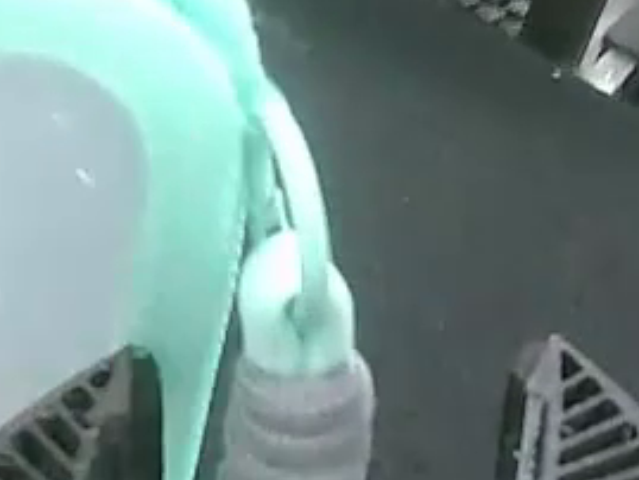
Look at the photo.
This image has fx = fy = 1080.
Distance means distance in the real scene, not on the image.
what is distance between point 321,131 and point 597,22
approx. 0.280 m

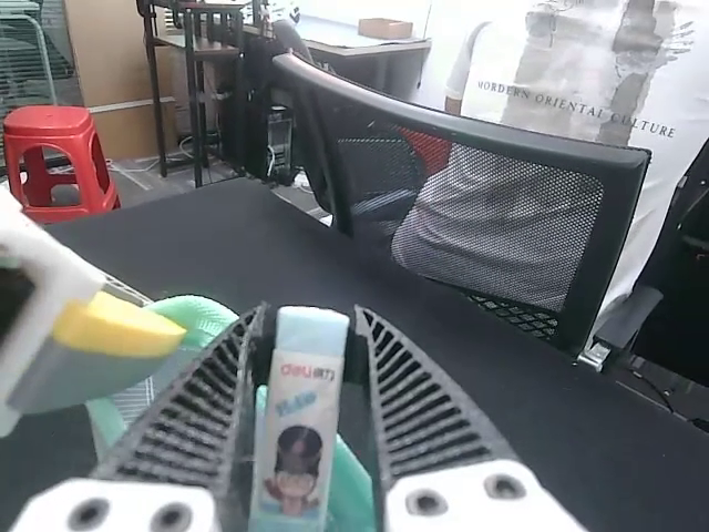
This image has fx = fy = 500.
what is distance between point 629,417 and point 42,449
approx. 0.433 m

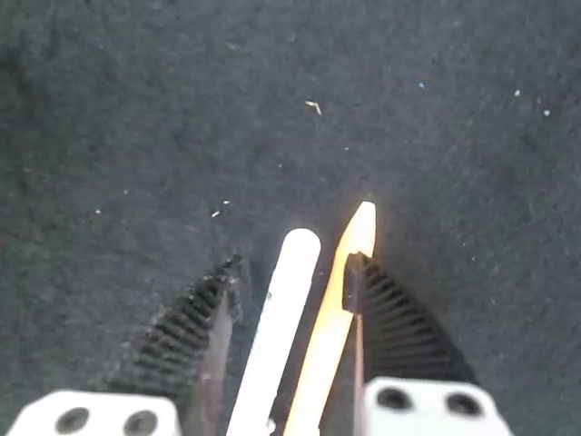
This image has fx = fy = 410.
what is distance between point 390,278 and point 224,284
approx. 0.045 m

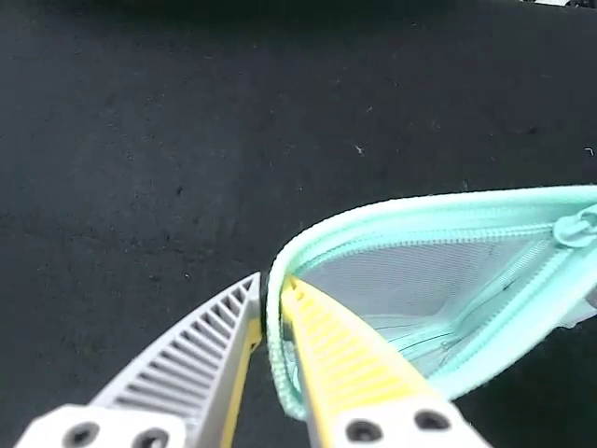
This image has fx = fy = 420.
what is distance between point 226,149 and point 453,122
approx. 0.168 m

